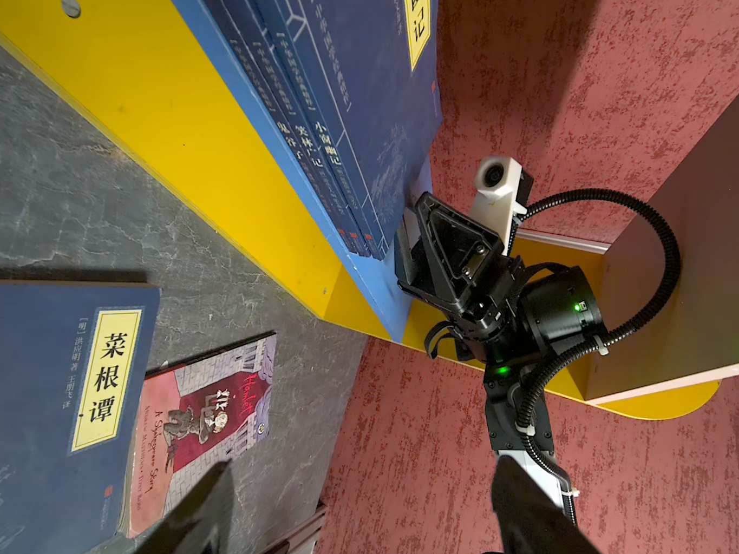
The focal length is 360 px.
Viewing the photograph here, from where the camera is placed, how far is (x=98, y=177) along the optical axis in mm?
235

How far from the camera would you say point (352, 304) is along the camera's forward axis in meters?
0.593

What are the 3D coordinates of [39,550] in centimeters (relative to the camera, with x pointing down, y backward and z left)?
(17.0, -24.2, 22.0)

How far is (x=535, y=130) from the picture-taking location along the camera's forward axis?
2.060ft

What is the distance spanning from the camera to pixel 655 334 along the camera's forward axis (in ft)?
1.093

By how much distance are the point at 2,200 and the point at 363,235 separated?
0.656 ft

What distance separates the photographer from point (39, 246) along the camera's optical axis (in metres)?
0.213

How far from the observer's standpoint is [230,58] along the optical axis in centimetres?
13.2

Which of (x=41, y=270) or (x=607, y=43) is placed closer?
(x=41, y=270)

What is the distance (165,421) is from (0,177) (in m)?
0.222

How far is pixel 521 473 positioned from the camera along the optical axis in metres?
0.085

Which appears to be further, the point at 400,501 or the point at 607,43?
the point at 400,501

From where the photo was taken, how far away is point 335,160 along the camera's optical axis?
0.172 meters

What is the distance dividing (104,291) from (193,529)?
22.6cm

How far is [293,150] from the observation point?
17.6cm

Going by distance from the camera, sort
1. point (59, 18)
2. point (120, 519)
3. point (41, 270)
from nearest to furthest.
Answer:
1. point (59, 18)
2. point (41, 270)
3. point (120, 519)

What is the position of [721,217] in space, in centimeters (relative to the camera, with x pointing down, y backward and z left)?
(-4.1, -27.1, -25.7)

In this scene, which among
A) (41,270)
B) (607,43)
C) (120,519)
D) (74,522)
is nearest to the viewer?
(41,270)

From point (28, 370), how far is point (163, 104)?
17.9 cm

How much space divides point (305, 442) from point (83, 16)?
25.01 inches

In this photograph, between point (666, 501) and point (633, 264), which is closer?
point (633, 264)

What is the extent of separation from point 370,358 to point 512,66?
2.256 ft

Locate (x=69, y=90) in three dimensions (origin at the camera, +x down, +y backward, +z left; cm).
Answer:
(-9.7, -19.8, 16.7)
